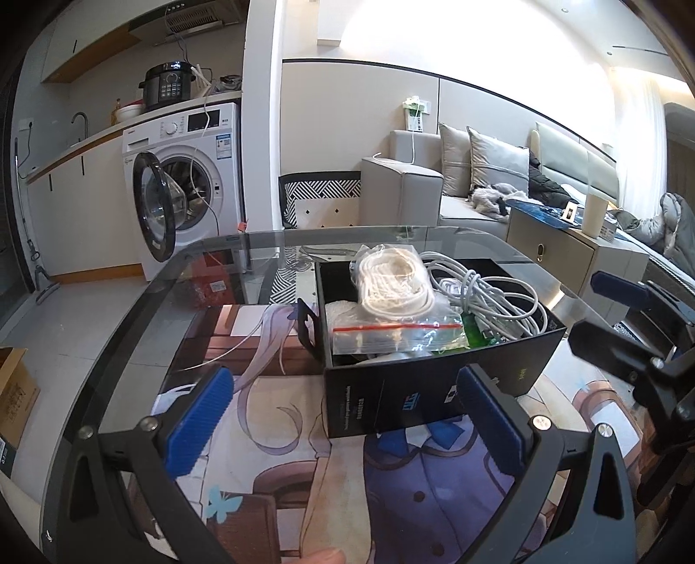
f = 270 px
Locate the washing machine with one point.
(191, 181)
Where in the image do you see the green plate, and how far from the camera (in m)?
Not found
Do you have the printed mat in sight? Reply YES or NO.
YES
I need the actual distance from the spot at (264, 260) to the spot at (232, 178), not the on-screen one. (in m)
0.830 metres
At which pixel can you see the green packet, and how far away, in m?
(473, 329), 0.176 metres
